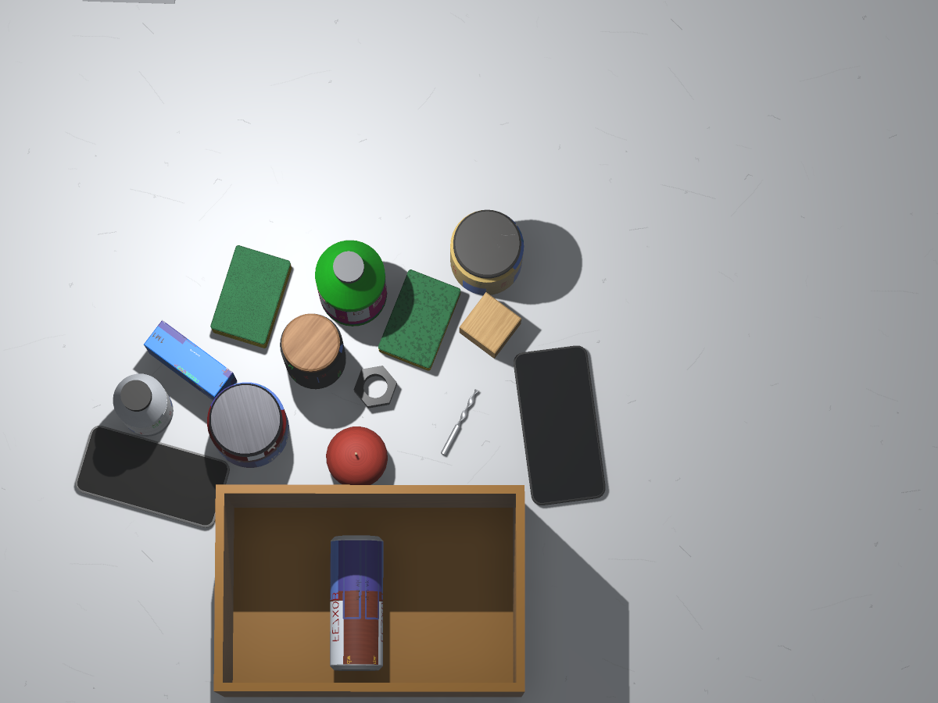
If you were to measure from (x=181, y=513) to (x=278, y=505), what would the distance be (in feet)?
0.331

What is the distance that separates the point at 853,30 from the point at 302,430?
2.307ft

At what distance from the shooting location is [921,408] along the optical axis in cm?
376.1

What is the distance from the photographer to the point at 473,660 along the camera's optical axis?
372.4 centimetres

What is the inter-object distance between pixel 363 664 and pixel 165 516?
258 mm

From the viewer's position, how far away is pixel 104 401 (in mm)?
3757

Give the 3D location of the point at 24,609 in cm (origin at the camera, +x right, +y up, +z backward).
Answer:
(-45.0, -26.2, -373.0)

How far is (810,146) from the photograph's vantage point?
3.795 meters

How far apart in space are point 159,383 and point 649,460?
19.97 inches

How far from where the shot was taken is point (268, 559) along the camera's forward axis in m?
3.735

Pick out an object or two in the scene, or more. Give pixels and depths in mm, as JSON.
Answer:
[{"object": "can", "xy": [356, 603], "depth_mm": 3677}]

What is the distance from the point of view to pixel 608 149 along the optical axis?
3.793 meters

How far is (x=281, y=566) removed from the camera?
12.252ft

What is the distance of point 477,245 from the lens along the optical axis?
366.1 cm

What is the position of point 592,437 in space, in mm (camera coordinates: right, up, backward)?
(126, -87, -3747)
